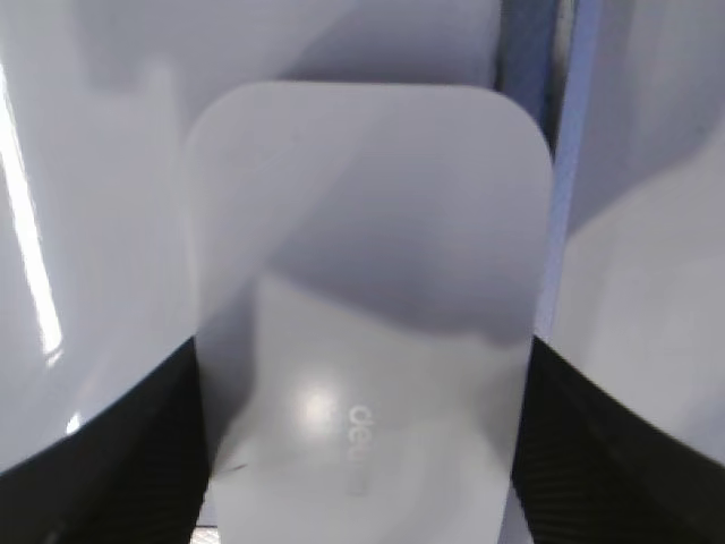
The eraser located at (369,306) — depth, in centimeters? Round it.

10

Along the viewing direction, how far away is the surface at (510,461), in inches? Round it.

4

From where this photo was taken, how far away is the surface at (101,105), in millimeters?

121

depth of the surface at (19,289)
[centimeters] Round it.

14

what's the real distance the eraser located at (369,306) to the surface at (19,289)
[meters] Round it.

0.10

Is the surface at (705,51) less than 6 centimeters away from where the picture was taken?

No

